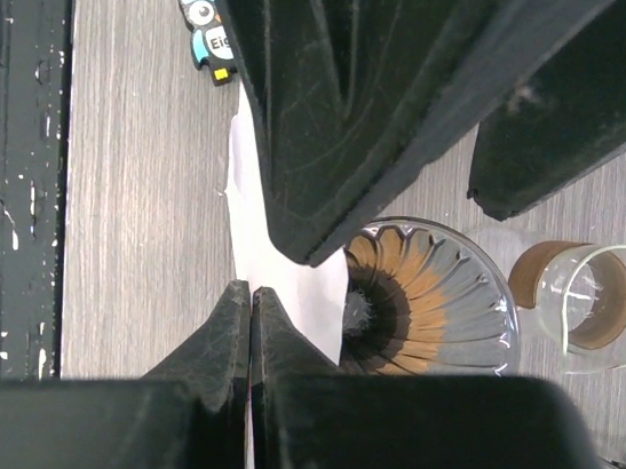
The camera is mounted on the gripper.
Input: Tell me the distance from the viewpoint to the point at (165, 302).
[1] 0.256 m
[2] 0.380 m
Output: [2]
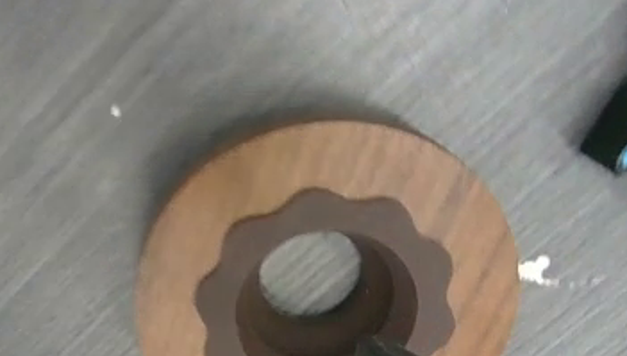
Input: Tell me the distance from the viewpoint to the point at (293, 285).
[1] 0.228 m
[2] 0.397 m
[3] 0.075 m
[4] 0.131 m
Output: [1]
